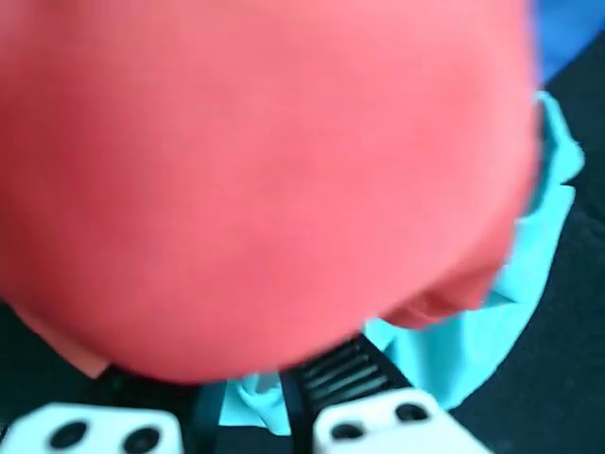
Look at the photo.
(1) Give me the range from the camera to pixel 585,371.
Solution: roughly 21.2 centimeters
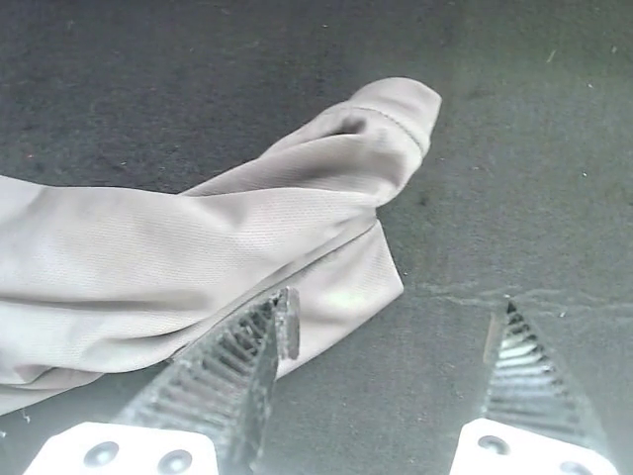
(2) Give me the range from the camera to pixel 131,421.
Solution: roughly 8.4 centimeters
